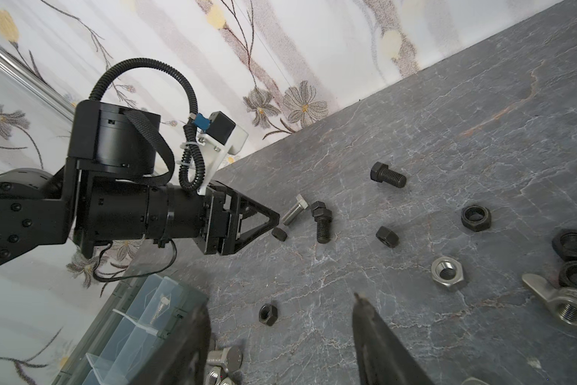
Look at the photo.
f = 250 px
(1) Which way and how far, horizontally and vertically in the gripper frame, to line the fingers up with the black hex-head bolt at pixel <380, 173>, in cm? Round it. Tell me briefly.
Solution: You'd move 13 cm right and 6 cm down.
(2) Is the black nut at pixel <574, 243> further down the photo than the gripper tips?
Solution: No.
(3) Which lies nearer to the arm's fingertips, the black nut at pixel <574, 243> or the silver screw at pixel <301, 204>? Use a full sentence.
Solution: Of the two candidates, the black nut at pixel <574, 243> and the silver screw at pixel <301, 204>, the one nearest the TCP is the black nut.
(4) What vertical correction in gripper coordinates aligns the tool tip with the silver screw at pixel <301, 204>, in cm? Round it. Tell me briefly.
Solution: It's 13 cm down.
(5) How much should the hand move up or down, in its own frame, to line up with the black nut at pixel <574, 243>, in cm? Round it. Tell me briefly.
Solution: Go 4 cm down.
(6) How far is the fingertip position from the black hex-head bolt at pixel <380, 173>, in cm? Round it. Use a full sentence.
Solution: The Euclidean distance from the gripper fingertips to the black hex-head bolt at pixel <380, 173> is 27 cm.
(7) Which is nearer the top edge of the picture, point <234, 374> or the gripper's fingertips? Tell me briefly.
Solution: The gripper's fingertips are nearer the top of the picture than point <234, 374>.
